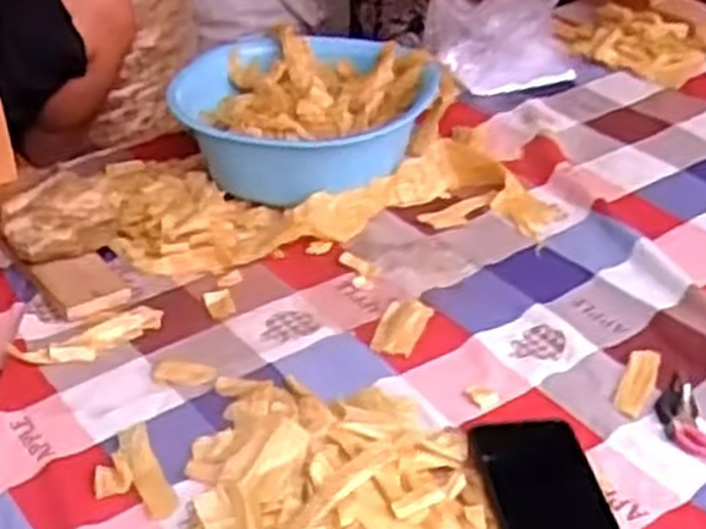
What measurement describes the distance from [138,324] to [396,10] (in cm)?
87.2

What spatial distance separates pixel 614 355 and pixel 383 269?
220mm

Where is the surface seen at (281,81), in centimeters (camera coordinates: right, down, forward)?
(-7.5, -19.2, 105.1)

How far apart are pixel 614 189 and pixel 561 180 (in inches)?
2.08

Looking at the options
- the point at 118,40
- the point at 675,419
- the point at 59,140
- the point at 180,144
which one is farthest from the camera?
the point at 59,140

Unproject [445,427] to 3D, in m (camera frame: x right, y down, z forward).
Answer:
(0.067, 0.119, 0.731)

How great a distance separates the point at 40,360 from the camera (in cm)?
80.9

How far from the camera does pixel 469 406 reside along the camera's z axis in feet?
2.50

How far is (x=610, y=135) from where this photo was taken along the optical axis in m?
1.11

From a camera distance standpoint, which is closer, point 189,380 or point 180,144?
point 189,380

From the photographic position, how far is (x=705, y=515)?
66.7 centimetres

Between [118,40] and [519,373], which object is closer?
[519,373]

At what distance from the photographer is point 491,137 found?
1.10 metres

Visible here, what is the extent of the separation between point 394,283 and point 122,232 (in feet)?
0.88

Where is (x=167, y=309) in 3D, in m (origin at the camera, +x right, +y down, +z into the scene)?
(-0.160, 0.039, 0.862)

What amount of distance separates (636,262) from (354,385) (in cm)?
28.9

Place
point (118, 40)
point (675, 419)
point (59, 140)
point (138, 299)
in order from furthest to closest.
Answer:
point (59, 140)
point (118, 40)
point (138, 299)
point (675, 419)

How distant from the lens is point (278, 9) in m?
1.72

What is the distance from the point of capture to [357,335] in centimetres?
83.8

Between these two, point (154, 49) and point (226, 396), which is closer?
point (226, 396)

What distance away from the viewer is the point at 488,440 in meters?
0.72

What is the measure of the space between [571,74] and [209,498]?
2.420 feet

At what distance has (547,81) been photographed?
1.19 m
